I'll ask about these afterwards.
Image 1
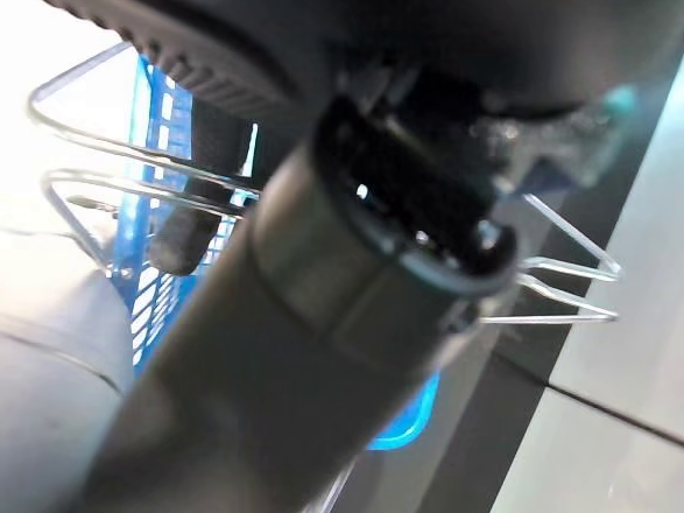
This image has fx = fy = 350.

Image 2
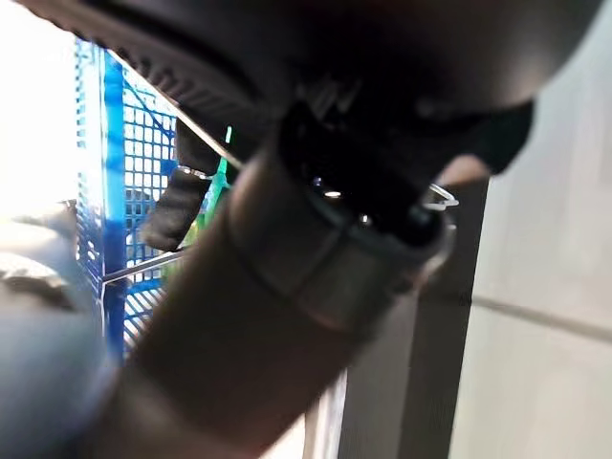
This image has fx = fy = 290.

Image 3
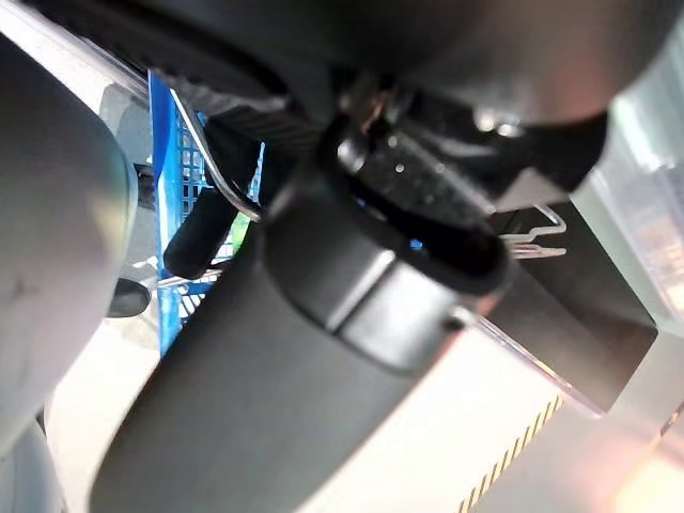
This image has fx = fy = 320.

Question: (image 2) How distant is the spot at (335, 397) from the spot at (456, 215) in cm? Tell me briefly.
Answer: 43.5 cm

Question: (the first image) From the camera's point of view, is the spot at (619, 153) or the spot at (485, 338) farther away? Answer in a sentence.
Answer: It would be the spot at (619, 153).

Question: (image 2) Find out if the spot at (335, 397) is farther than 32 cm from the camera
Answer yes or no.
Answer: Yes

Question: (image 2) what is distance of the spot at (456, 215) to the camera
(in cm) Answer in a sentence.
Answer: It's 60.3 cm away.

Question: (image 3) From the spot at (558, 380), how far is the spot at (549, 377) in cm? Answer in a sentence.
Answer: My estimate is 4.2 cm.

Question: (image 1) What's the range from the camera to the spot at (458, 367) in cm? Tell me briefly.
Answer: Estimated at 55.1 cm.

